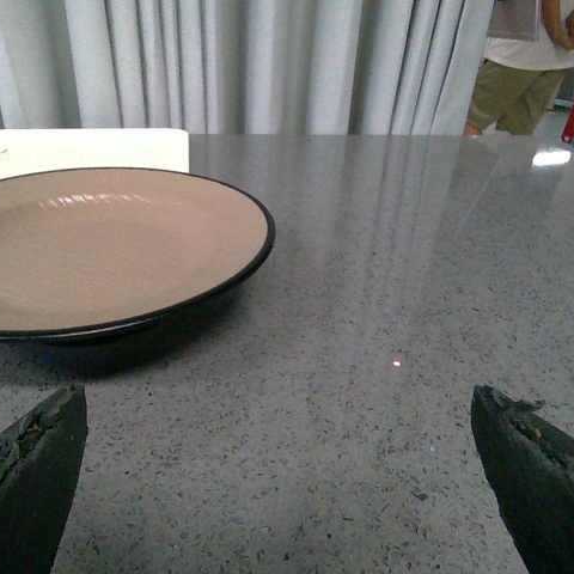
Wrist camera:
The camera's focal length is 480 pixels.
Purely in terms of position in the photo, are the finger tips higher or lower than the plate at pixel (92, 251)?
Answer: Lower
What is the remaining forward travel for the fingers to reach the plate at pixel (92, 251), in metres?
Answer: 0.208 m
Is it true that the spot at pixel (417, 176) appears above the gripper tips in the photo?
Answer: Yes
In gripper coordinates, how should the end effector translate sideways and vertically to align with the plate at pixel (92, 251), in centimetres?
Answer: Left: 9.9 cm; down: 6.4 cm
